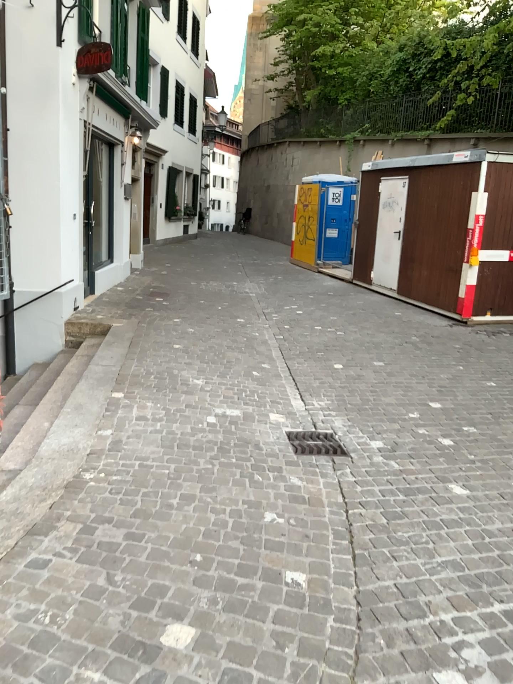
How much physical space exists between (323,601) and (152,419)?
2059 millimetres

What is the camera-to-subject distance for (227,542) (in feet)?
8.77

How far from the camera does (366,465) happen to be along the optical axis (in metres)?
3.70

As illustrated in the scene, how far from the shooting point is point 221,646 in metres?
2.05

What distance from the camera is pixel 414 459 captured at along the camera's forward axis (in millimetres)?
3811

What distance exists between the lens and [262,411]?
454cm

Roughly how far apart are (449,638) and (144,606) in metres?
1.17

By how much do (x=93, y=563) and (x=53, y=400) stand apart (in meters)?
2.24

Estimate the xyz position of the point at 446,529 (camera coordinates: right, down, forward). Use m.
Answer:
(0.97, 0.98, 2.96)

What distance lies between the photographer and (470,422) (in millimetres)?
4527

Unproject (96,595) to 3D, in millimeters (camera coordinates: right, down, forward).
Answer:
(-631, 1001, 2240)

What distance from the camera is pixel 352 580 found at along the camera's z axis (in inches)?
98.7

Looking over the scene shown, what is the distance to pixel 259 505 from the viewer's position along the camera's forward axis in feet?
10.0

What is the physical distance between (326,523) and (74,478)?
1.37m

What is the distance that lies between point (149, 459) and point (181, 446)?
0.30m

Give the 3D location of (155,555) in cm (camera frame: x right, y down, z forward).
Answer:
(-45, 95, 252)

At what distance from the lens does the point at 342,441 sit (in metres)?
4.09
